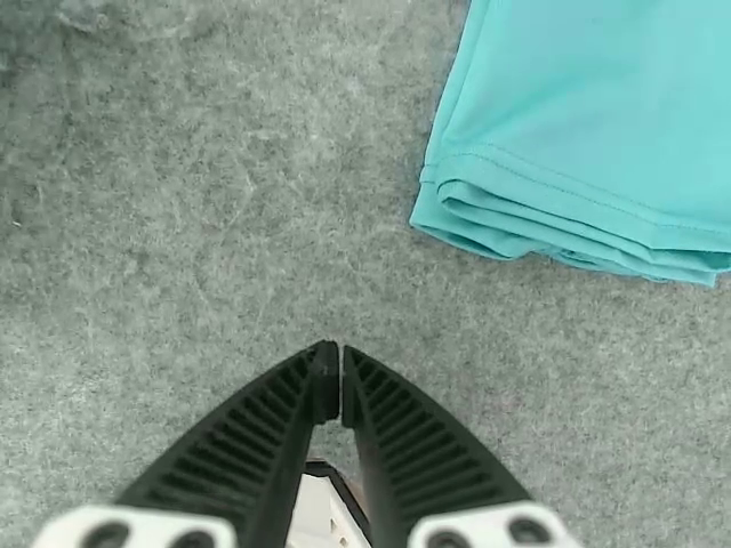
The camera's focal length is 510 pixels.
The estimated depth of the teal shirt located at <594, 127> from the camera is 21.8 centimetres.
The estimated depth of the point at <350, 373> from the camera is 12.3 centimetres.
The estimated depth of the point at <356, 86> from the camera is 23.2 centimetres.
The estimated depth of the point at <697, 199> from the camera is 22.9 centimetres.
